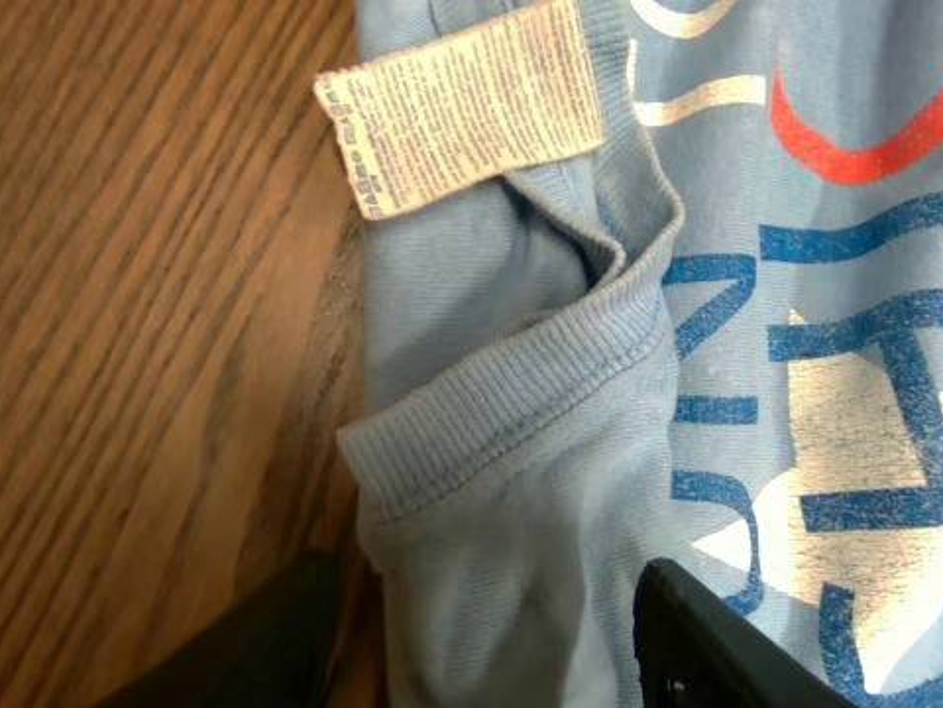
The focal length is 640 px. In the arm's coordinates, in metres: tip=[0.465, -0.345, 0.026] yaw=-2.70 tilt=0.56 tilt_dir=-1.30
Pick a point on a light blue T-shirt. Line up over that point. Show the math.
Light blue T-shirt: pixel (745, 331)
Spot straight below the gripper: (478, 565)
Gap right in the picture ≈ 0.053 m
Gap up in the picture ≈ 0.042 m
Picture right, in the arm's axes = (cos(yaw), sin(yaw)) = (cos(-2.70), sin(-2.70)) = (-0.904, -0.427)
Picture up, in the arm's axes = (-sin(yaw), cos(yaw)) = (0.427, -0.904)
Move = gap right × picture right + gap up × picture up = 0.053 × (-0.904, -0.427) + 0.042 × (0.427, -0.904) = (-0.030, -0.061) m
Goal = tip + move = (0.465, -0.345) + (-0.030, -0.061) = (0.435, -0.406) m
Length of the move = √((-0.030)² + (-0.061)²) = 0.068 m
Already lined up (within 0.02 m)? 0.068 ≥ 0.02, so no
